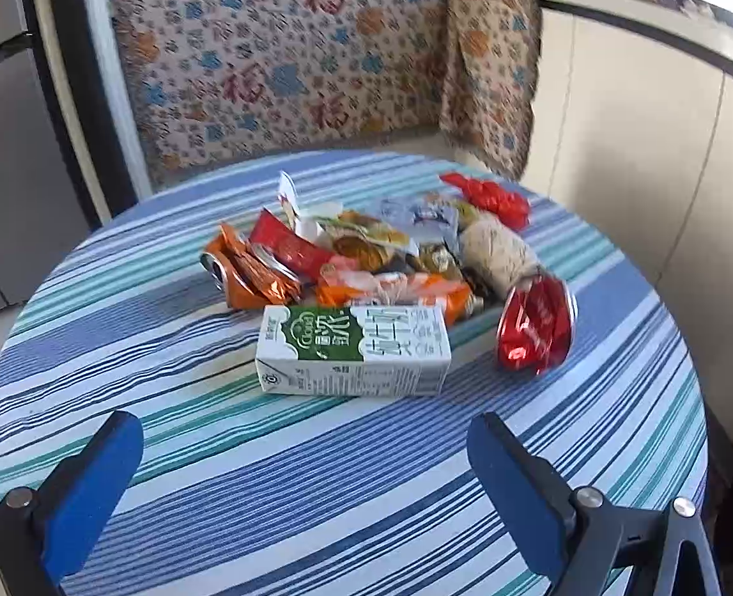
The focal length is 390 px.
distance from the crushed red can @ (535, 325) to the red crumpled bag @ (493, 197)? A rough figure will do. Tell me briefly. Close to 20 cm.
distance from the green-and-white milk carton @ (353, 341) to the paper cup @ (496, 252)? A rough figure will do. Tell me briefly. Close to 15 cm.
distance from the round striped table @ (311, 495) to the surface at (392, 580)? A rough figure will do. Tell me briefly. Close to 7 cm.
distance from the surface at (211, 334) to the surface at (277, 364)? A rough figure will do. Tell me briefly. Close to 11 cm.
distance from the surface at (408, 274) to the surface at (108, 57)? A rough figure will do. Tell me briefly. Close to 92 cm.
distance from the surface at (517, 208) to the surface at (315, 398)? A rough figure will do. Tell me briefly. Close to 29 cm.
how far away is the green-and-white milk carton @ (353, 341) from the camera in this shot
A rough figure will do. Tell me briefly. The camera is 23 cm from the green-and-white milk carton @ (353, 341).
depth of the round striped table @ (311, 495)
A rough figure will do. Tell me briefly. 21 cm from the camera.
